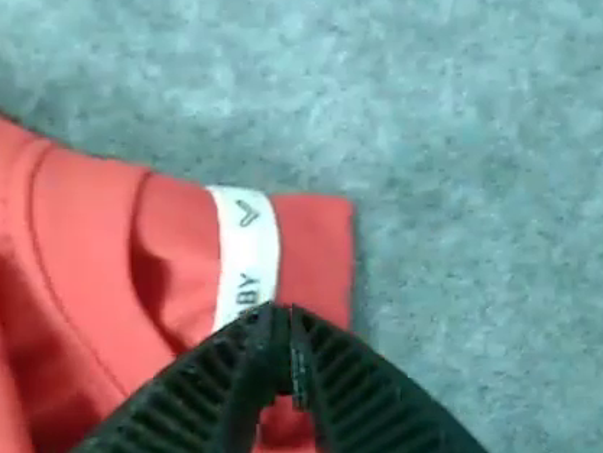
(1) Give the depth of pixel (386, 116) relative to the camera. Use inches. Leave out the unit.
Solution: 5.0
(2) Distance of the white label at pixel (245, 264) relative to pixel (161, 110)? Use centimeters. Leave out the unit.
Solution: 3.4
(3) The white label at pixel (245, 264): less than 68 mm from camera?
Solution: no
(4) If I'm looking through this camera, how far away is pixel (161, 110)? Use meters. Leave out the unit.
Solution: 0.129
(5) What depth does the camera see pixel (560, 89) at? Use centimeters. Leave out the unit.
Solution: 12.7
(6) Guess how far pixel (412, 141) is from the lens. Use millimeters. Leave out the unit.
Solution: 129
